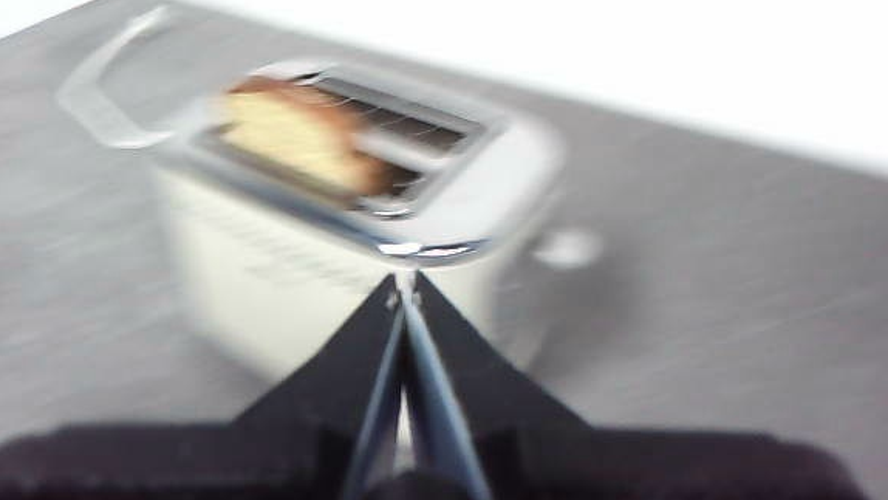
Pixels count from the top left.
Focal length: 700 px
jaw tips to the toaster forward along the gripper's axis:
10.4 inches
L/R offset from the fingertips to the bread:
2.4 inches left
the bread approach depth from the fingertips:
10.8 inches
